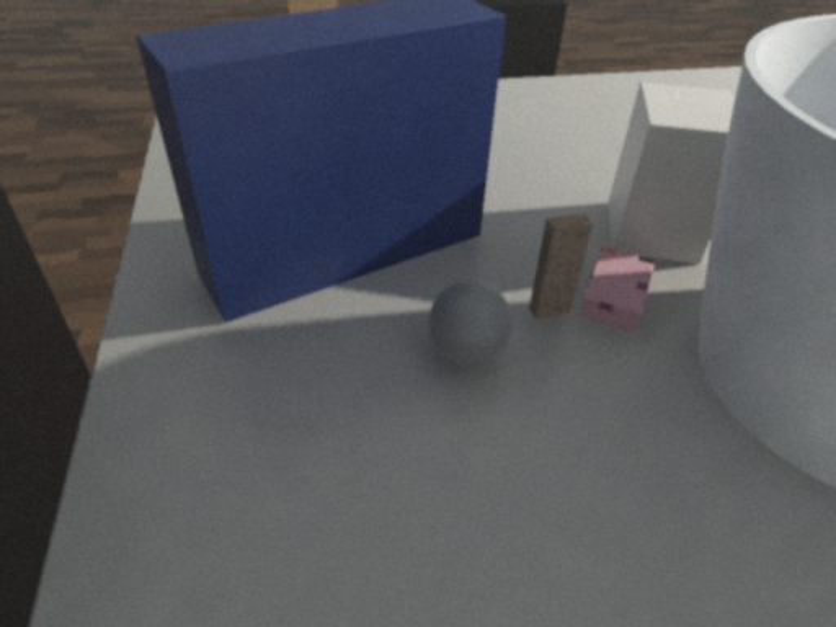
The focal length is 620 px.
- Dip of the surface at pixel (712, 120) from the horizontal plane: 0°
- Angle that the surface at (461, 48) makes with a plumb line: 0°
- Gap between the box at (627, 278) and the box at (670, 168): 1.5 centimetres
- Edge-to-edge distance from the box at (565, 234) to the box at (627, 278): 0.5 centimetres
